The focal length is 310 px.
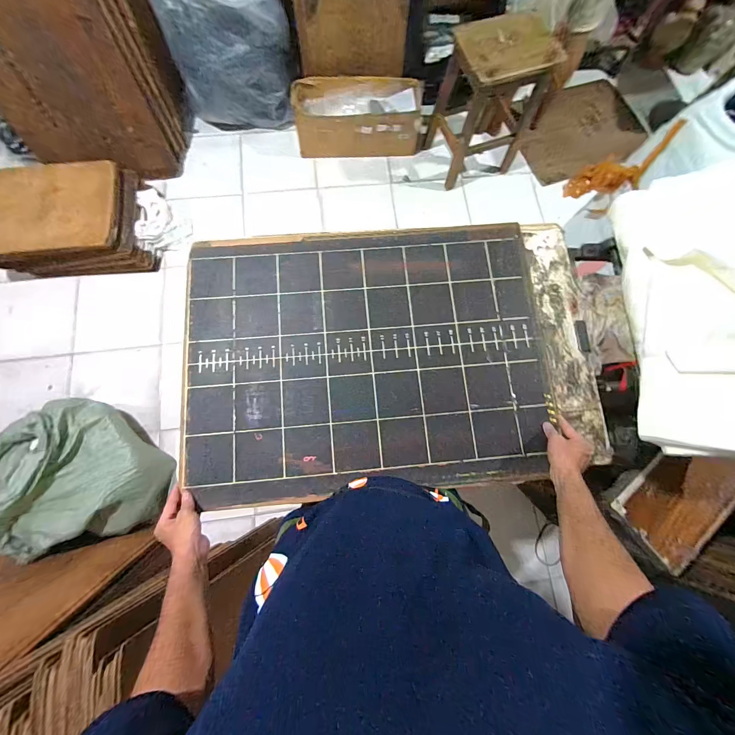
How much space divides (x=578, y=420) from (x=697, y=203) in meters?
0.498

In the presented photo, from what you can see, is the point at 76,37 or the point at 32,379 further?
the point at 32,379

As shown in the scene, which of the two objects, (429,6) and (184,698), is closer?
(184,698)

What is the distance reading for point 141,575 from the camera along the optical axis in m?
1.035

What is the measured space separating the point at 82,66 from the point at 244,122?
2.183 ft

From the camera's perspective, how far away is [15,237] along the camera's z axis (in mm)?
1344

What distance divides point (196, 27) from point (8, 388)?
1.807 m

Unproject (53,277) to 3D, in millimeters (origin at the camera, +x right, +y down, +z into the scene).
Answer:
(-1558, -444, 1542)

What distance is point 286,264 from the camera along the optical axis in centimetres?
72.9

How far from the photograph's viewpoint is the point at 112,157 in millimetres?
1548

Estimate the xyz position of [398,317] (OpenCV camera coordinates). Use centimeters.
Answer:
(7.1, -11.4, 70.9)

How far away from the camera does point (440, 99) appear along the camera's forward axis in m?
1.557

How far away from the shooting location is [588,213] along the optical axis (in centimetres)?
114.9

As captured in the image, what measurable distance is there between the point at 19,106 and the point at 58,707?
7.207 feet

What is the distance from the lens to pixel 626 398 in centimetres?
74.7

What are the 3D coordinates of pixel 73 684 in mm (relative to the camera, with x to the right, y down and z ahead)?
(-496, 535, 526)

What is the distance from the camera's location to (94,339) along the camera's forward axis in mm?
1501

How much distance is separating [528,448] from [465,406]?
0.506 ft

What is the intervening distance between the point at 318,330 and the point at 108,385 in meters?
1.372

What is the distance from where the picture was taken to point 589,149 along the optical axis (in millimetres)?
1708

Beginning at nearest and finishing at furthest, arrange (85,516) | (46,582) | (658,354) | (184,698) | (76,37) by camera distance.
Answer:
(184,698), (658,354), (46,582), (85,516), (76,37)

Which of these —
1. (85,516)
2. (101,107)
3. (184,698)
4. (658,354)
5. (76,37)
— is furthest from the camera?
(101,107)

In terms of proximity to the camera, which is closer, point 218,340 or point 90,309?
point 218,340
